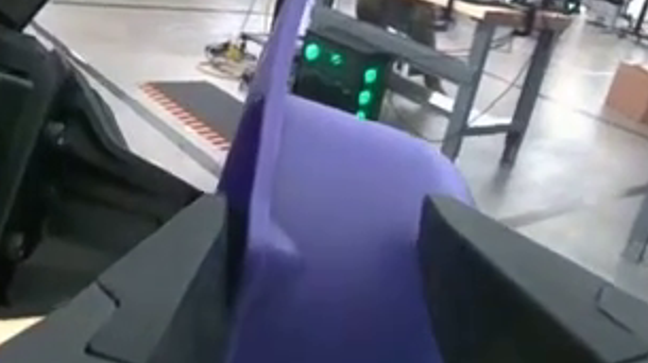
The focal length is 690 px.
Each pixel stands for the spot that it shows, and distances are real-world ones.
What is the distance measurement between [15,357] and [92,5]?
4.735m

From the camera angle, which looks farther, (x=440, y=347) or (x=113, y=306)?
(x=440, y=347)

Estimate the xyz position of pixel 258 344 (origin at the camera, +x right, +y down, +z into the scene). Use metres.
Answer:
(-0.010, 0.024, 0.104)

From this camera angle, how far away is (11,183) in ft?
0.486

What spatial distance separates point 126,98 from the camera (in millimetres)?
3152

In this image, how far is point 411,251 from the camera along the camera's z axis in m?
0.112

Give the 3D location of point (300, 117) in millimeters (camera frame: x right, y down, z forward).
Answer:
(-4, -11, 118)

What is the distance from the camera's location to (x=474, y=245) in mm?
90

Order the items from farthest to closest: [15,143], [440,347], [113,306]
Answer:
[15,143] > [440,347] > [113,306]

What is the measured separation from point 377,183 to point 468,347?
3.2 centimetres

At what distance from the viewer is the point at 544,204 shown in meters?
3.171

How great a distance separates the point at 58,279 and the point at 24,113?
0.133ft

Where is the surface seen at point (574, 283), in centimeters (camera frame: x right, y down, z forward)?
(2.7, 1.1, 7.9)

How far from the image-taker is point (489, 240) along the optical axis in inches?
3.59

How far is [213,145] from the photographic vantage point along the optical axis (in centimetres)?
292.4

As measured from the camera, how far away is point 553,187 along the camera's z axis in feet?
11.031

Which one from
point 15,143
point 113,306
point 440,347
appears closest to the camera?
point 113,306

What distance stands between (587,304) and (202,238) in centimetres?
4.5

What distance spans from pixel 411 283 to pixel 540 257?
2.9 centimetres

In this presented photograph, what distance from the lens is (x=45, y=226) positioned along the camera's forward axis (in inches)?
6.30

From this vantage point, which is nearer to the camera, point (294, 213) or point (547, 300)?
point (547, 300)

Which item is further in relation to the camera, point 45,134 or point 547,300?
point 45,134
